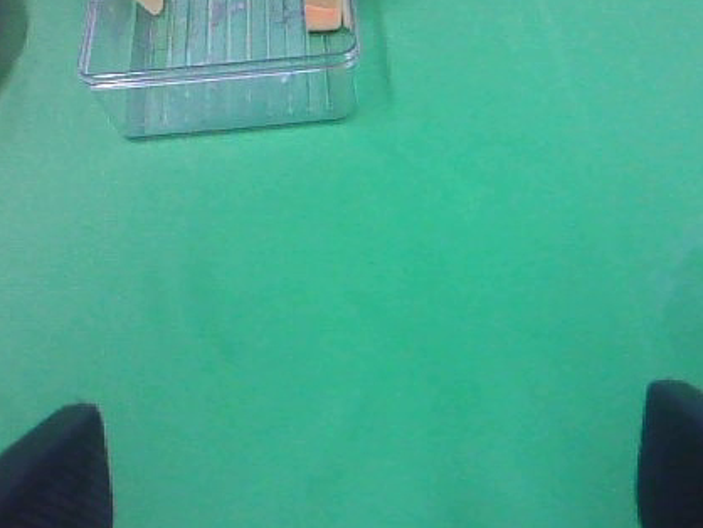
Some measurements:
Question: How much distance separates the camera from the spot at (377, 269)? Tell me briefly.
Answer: About 385 mm.

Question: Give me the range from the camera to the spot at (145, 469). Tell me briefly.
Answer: It's roughly 343 mm from the lens.

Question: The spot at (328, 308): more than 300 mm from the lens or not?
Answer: Yep

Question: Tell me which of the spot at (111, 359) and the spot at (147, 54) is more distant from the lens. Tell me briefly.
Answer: The spot at (147, 54) is further.

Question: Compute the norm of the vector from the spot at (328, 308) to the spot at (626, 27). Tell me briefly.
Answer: Approximately 235 mm.

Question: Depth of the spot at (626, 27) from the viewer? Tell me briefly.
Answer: The depth is 458 mm.

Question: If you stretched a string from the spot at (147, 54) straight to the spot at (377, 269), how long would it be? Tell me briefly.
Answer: Approximately 191 mm.

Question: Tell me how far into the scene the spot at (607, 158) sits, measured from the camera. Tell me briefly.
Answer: Roughly 412 mm.

